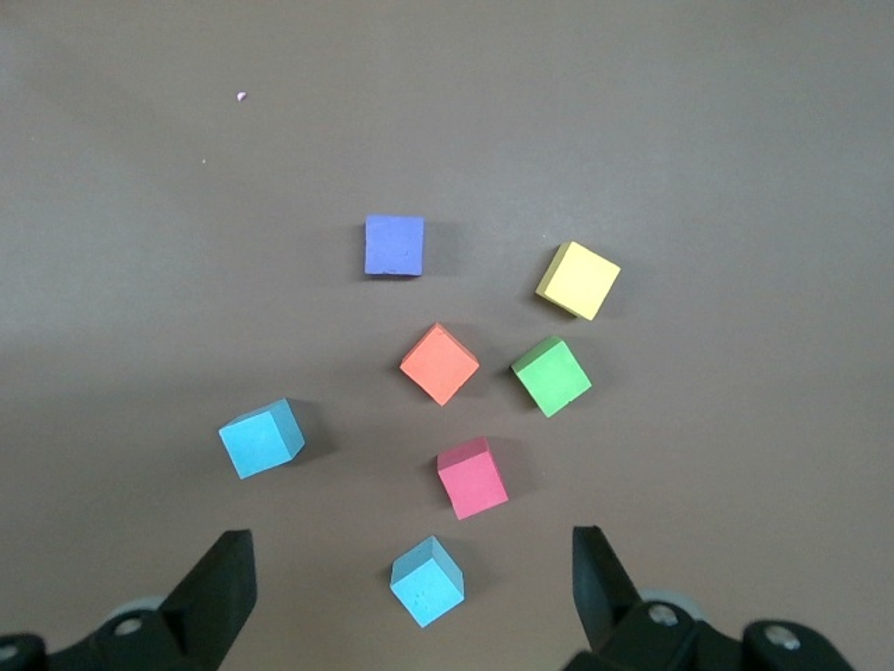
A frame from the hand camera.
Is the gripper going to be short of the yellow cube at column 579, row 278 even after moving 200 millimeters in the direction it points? yep
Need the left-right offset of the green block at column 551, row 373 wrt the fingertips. Should be 119 millimeters to the right.
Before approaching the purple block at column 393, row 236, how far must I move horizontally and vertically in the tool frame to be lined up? In the tool frame, pointing the fingers straight at the purple block at column 393, row 236 calls for a shift of 43 millimeters to the left and 117 millimeters up.
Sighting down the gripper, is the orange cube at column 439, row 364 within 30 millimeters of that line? yep
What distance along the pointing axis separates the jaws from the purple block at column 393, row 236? Roughly 405 millimeters ahead of the tips.
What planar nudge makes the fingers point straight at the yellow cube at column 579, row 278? About 147 millimeters to the right and 74 millimeters up.
